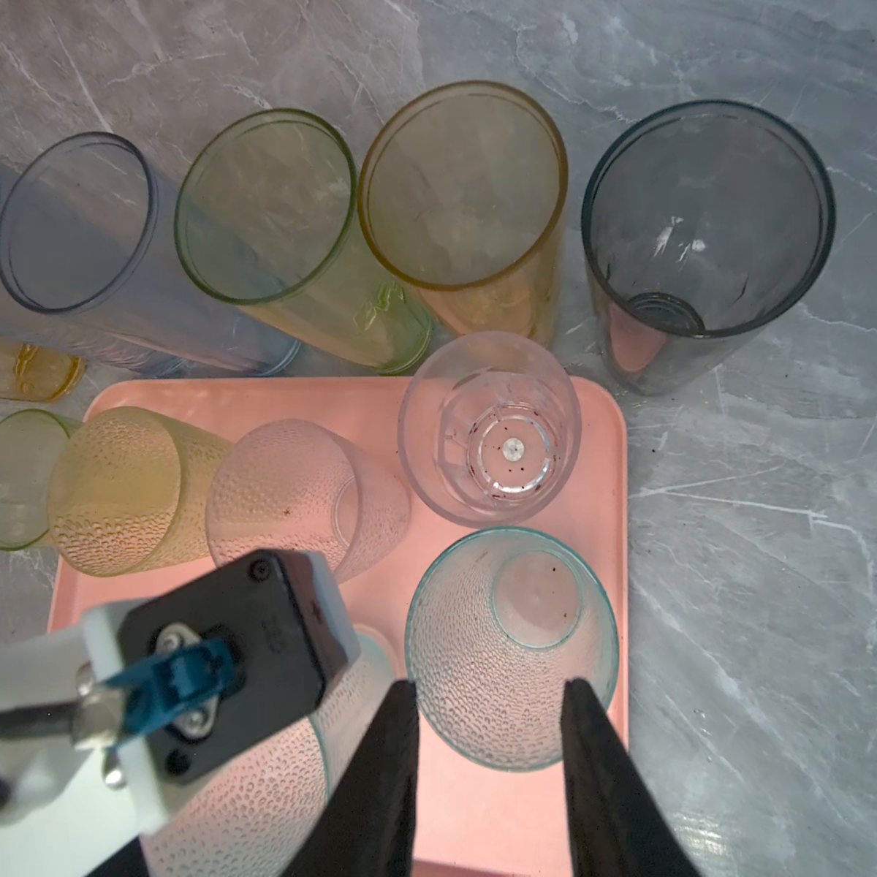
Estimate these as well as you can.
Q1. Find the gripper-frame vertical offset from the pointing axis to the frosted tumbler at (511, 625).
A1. Move the gripper 6 centimeters down.

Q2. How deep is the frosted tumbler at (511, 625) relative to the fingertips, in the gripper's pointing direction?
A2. The frosted tumbler at (511, 625): 7 centimeters.

